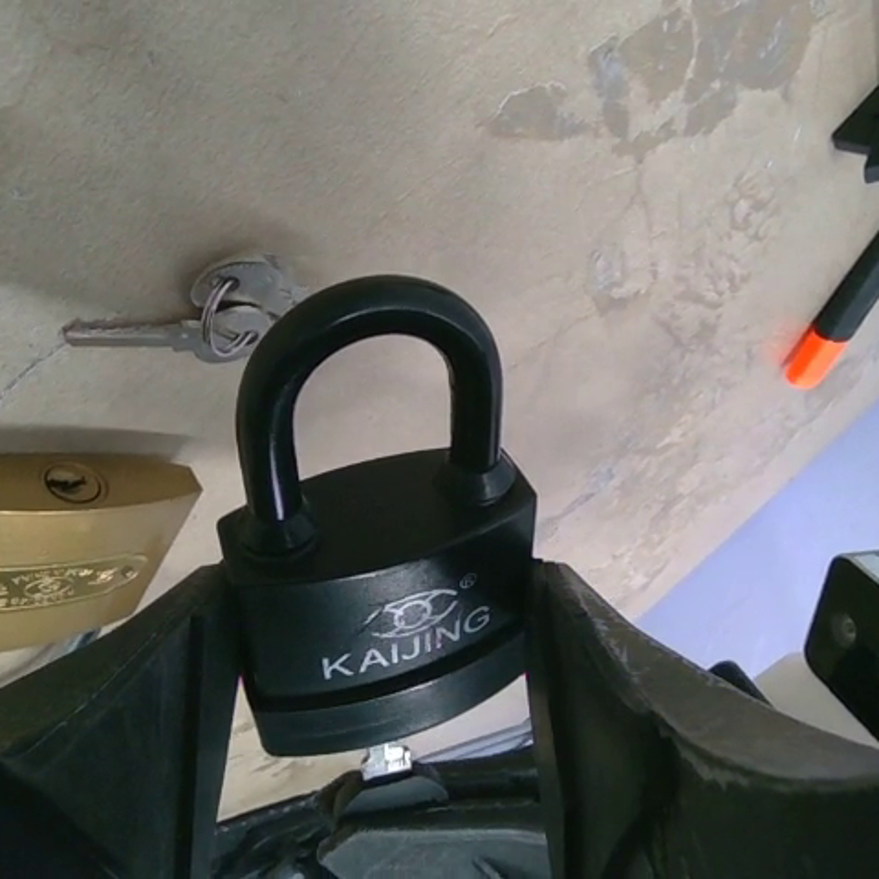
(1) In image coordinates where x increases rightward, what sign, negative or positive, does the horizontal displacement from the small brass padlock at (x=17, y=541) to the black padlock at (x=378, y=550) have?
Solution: positive
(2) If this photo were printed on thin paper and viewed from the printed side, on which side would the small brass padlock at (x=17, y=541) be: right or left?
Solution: left
